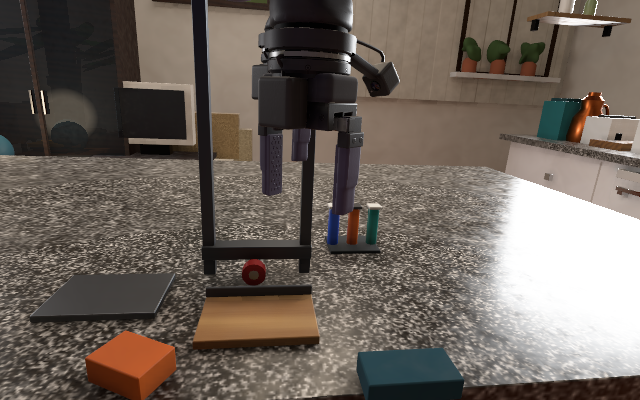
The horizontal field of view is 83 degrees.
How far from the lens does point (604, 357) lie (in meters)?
0.45

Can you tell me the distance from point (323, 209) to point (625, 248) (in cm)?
69.1

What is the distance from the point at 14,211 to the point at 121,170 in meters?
0.47

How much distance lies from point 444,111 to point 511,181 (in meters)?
3.94

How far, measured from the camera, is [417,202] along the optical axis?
1.08 meters

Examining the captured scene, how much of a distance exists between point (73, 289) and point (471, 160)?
550.7 cm

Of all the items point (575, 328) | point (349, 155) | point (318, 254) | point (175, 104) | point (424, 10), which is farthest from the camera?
point (424, 10)

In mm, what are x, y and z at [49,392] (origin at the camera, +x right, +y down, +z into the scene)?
(-266, 189, 357)

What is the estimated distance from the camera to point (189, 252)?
0.68 m

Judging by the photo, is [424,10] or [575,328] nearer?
[575,328]

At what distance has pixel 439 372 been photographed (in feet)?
1.23

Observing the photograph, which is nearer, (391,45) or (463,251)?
(463,251)

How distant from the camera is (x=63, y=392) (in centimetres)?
35.8

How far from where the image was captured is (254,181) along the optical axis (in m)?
1.23

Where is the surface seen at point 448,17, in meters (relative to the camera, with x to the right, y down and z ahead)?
(1.646, -2.338, 4.643)

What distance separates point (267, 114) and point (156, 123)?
310.1 cm

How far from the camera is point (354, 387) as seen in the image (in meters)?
0.38

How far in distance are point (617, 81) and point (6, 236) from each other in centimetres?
575.1

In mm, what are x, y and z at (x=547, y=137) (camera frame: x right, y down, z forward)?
(2243, -616, 3573)

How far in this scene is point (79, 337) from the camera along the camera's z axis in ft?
1.43

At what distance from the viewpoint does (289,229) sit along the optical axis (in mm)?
813

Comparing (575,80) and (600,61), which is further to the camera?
(575,80)

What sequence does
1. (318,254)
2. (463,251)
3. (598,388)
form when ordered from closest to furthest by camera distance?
1. (598,388)
2. (318,254)
3. (463,251)
